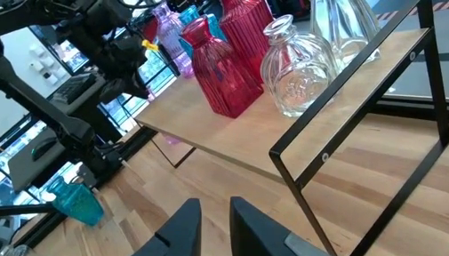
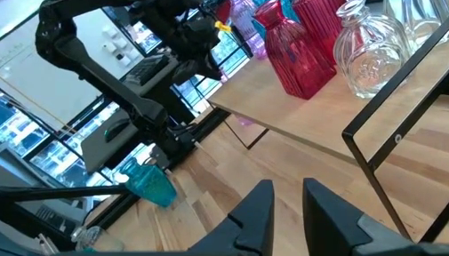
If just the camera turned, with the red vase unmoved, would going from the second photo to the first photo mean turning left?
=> No
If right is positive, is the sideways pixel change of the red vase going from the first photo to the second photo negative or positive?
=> Positive
